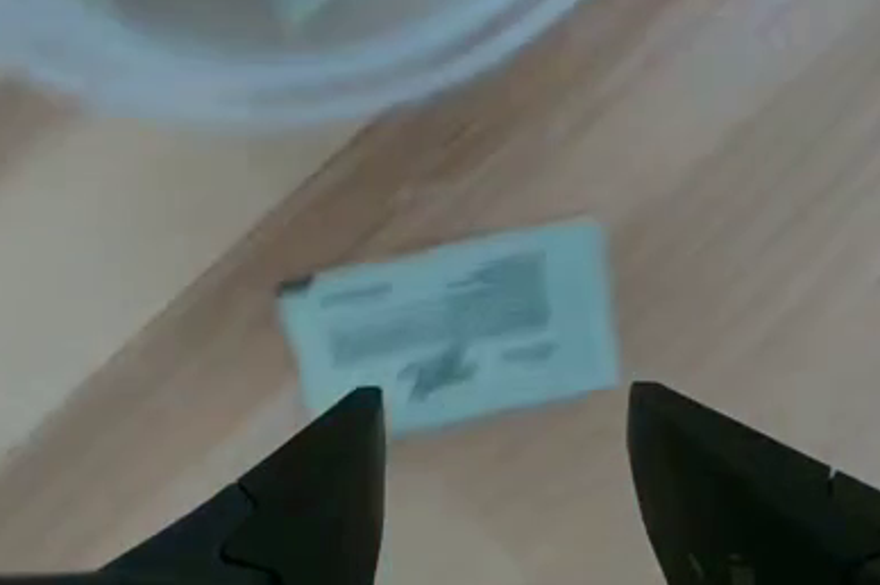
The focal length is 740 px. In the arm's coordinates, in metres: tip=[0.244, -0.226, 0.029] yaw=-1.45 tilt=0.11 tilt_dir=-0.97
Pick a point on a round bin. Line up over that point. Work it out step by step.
Round bin: at (271, 21)
Where the gripper would land: (467, 319)
Offset right in the picture: about -0.035 m
Offset up in the picture: about 0.057 m
Picture right, in the arm's axes = (cos(yaw), sin(yaw)) = (cos(-1.45), sin(-1.45)) = (0.121, -0.993)
Picture up, in the arm's axes = (-sin(yaw), cos(yaw)) = (0.993, 0.121)
Move = offset right * picture right + offset up * picture up = -0.035 * (0.121, -0.993) + 0.057 * (0.993, 0.121) = (0.052, 0.042) m
Target = tip + move = (0.244, -0.226) + (0.052, 0.042) = (0.296, -0.184) m
Distance to move = sqrt(0.052^2 + 0.042^2) = 0.067 m
Lined up to begin with (within 0.02 m)? 0.067 >= 0.02, so no
